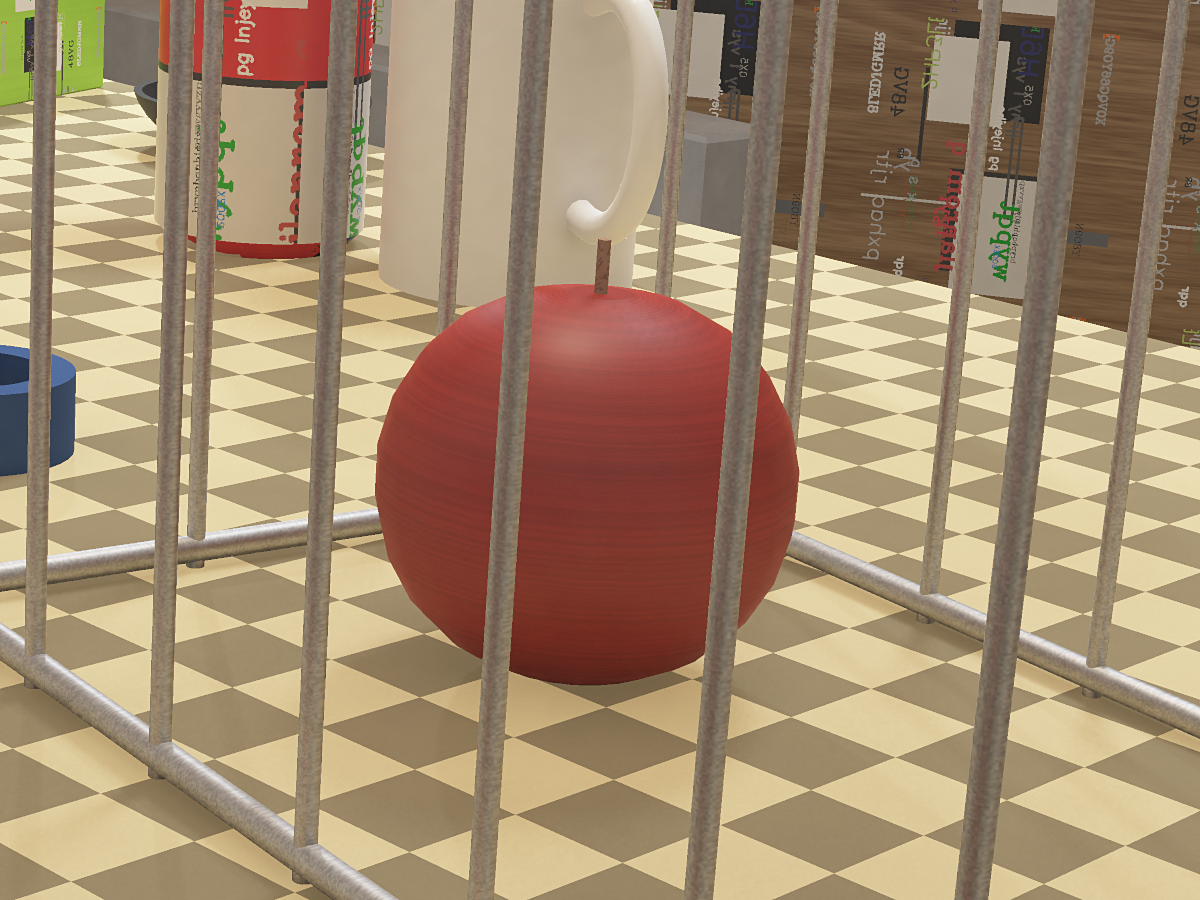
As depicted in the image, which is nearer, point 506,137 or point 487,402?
point 487,402

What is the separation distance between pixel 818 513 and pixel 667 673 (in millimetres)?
119

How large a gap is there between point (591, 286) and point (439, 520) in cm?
5.6

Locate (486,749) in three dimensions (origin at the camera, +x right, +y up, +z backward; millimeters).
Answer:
(-16, -42, -396)

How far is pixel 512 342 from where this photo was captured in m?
0.380

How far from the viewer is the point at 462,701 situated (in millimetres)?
523

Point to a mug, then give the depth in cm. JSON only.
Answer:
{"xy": [572, 142], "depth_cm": 81.9}

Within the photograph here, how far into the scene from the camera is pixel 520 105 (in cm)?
37.2

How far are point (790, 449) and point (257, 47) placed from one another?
1.215ft

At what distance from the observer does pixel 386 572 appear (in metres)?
0.591

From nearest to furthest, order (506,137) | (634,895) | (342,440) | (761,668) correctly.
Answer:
(634,895)
(761,668)
(342,440)
(506,137)

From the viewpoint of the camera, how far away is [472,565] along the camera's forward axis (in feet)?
1.653

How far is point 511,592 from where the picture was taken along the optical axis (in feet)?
1.280

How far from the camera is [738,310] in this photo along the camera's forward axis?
13.41 inches

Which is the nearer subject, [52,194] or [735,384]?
[735,384]

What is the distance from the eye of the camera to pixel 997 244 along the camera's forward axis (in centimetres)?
314.6

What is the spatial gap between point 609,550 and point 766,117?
175 mm

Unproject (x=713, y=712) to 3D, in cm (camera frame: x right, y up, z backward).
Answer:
(1.4, -3.3, -35.4)
